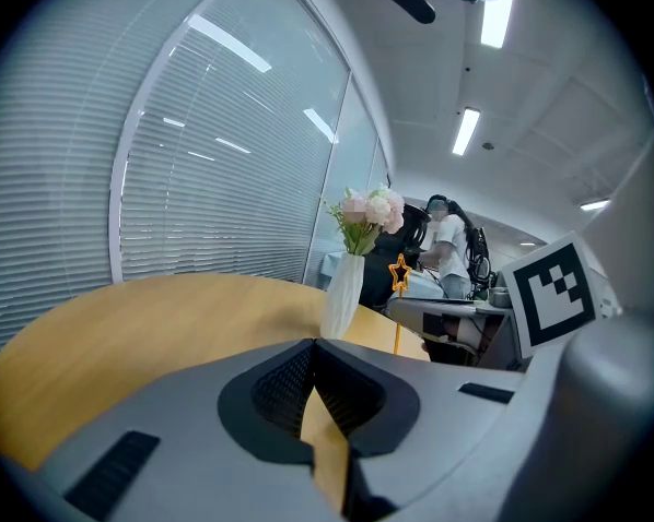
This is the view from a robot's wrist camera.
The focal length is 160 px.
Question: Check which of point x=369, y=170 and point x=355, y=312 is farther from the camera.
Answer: I think point x=369, y=170.

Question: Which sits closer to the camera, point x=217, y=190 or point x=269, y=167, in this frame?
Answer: Point x=217, y=190 sits closer.

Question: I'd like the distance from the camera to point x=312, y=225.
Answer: It's roughly 118.3 centimetres from the lens.

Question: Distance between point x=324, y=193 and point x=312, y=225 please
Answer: Roughly 26.3 centimetres.

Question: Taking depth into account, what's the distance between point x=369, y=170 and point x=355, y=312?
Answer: It comes to 199.4 centimetres.

